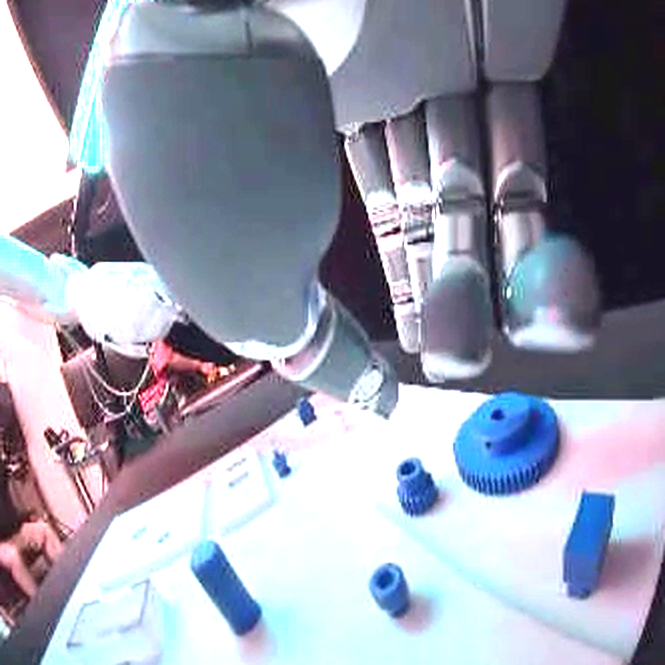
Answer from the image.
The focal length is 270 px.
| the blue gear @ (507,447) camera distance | 5 inches. |
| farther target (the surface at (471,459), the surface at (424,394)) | The surface at (424,394). |
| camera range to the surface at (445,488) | 6 inches. |
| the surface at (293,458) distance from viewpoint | 11 inches. |
